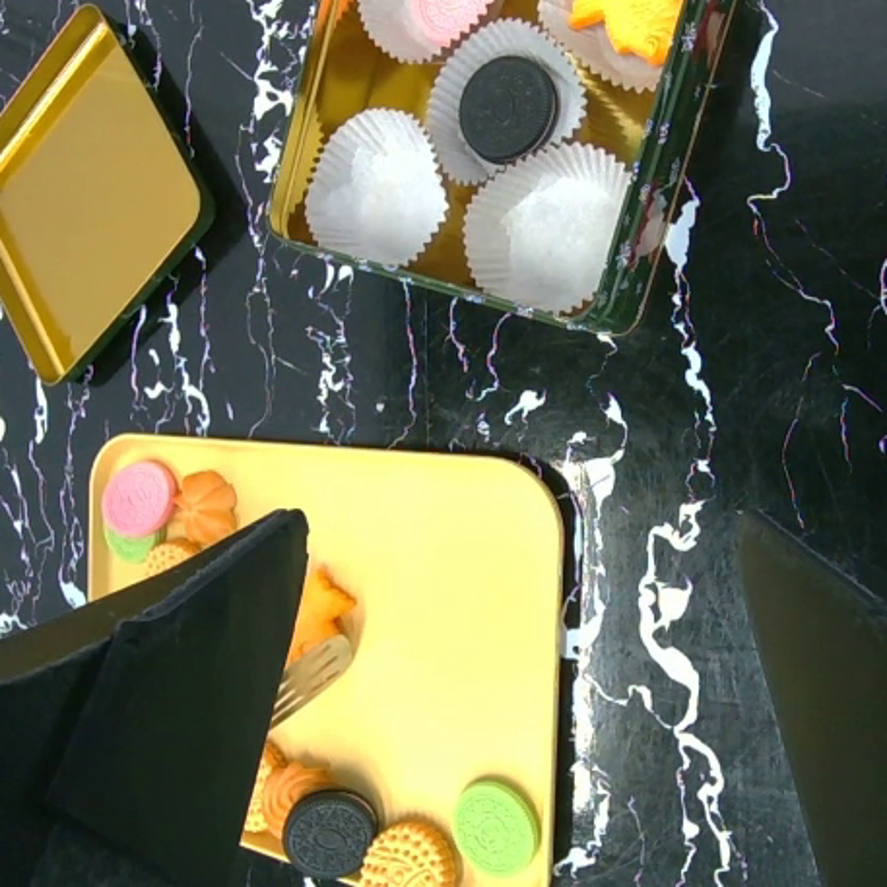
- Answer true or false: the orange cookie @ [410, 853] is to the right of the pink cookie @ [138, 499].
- true
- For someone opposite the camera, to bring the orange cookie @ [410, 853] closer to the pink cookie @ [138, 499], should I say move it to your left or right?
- right
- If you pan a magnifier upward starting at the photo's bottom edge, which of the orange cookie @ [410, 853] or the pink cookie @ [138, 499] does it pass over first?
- the orange cookie
